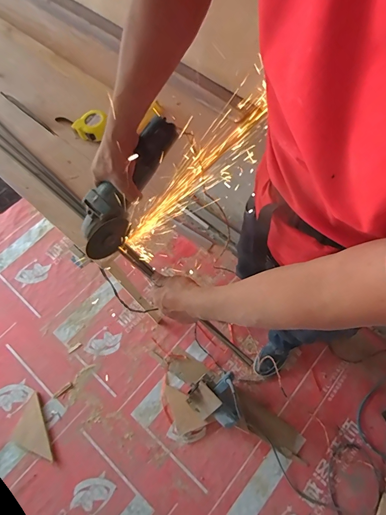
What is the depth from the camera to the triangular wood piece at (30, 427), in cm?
117.9
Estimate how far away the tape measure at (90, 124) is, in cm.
71.9
